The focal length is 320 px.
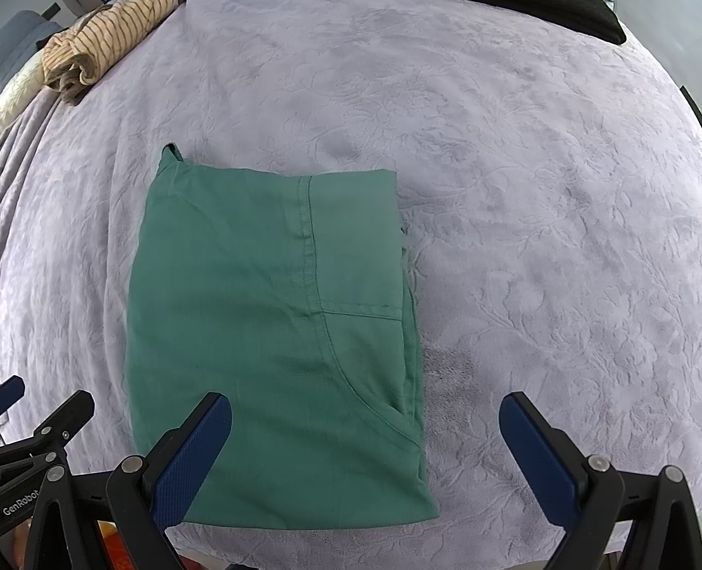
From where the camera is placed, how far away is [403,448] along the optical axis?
0.679ft

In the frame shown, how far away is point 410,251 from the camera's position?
0.873ft

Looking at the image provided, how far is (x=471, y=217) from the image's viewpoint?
26.7cm

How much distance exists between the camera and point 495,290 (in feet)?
0.801

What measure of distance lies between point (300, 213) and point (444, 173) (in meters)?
0.134

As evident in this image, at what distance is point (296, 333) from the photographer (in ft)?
0.795

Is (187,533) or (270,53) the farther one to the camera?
(270,53)

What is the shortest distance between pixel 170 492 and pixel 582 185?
0.367m

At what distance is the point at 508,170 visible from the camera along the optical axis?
0.264 metres

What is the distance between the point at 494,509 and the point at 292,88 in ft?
1.518

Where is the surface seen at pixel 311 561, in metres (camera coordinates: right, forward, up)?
(-0.040, 0.206, -0.248)

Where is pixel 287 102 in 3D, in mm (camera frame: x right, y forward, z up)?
(-71, 306, 201)

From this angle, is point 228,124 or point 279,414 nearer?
point 279,414

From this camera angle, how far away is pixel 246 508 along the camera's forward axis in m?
0.209

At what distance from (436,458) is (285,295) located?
177 millimetres

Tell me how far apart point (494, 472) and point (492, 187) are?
0.815 feet

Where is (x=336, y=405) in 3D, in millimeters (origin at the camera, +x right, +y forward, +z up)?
(-11, 223, -88)

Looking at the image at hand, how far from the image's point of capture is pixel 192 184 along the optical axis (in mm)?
269

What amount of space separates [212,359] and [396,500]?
18.3 cm

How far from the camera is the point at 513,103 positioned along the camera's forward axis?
278 mm

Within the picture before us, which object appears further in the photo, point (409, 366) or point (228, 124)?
point (228, 124)
